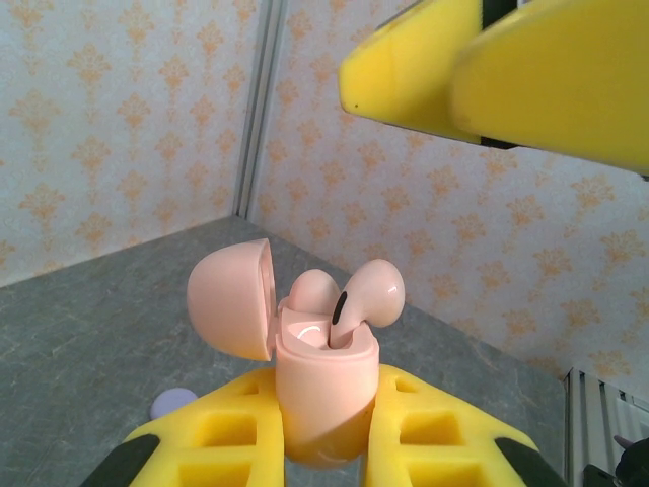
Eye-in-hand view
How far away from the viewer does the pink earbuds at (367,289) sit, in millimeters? 85 mm
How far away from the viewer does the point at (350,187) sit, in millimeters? 790 mm
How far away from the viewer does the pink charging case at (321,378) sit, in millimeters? 69 mm
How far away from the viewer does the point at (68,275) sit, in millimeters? 580 mm
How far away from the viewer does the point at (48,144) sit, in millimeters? 534 mm
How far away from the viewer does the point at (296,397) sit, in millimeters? 71 mm
